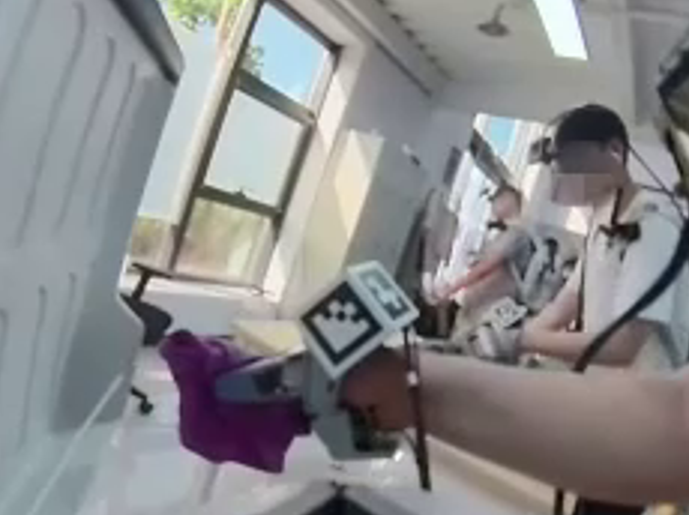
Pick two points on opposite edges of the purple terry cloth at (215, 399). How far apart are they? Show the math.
Real size ≈ 13.2 cm
Edges: (171, 372), (288, 444)
Apparent size = √((288 - 171)² + (444 - 372)²) = 137 px
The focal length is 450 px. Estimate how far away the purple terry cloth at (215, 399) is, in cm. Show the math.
Distance = focal length · real size / apparent size = 450 · 13.2 / 137 = 43.4 cm
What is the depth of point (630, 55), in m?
2.10
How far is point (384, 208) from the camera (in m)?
3.26
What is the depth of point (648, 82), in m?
2.58
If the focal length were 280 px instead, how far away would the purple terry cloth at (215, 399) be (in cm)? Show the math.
Distance = focal length · real size / apparent size = 280 · 13.2 / 137 = 27.0 cm
